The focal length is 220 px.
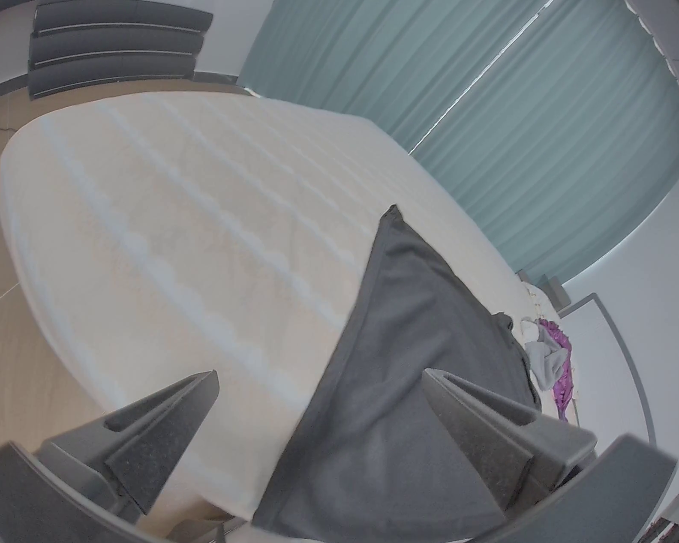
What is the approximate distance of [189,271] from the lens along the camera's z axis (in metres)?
0.140

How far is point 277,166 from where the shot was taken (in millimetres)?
283

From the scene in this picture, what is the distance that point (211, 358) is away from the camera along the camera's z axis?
12.2cm

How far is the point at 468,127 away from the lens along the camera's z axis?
121.6cm

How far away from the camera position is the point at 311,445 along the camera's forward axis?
4.79 inches

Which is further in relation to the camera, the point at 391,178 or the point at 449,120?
the point at 449,120

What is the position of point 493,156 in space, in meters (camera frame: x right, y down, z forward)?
(1.070, -0.777, 1.255)

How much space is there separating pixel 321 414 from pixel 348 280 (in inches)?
5.36

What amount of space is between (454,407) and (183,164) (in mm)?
285

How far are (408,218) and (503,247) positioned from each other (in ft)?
5.295

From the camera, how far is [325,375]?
0.164 metres

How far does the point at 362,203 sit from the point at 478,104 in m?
1.504

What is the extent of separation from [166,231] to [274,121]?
0.355m

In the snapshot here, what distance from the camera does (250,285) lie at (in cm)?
16.6

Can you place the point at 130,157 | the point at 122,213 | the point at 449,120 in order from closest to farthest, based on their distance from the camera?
the point at 122,213, the point at 130,157, the point at 449,120

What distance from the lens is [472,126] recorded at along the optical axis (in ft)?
3.948

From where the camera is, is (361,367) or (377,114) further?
(377,114)

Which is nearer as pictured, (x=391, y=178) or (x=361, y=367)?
(x=361, y=367)

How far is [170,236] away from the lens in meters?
0.142

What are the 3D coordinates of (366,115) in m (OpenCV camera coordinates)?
(0.217, -1.141, 1.420)

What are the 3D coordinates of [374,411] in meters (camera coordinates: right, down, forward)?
(0.031, 0.116, 0.166)

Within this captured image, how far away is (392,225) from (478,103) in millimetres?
1501

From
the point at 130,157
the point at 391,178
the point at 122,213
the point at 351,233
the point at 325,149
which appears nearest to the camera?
the point at 122,213
